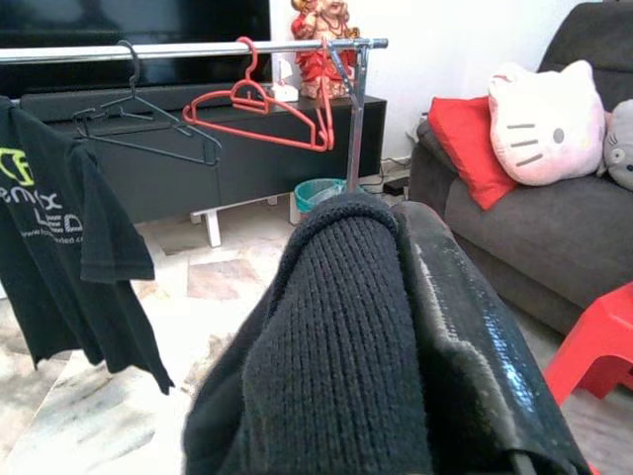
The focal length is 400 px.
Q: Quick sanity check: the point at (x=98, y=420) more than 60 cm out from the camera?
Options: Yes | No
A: Yes
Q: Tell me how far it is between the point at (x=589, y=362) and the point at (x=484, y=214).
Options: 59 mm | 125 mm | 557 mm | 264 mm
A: 557 mm
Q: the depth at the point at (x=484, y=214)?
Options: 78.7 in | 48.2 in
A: 48.2 in
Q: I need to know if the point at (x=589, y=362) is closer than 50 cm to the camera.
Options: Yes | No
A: No
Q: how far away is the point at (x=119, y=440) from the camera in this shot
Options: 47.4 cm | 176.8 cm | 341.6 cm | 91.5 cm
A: 91.5 cm
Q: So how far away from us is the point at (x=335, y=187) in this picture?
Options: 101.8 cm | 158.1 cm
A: 158.1 cm
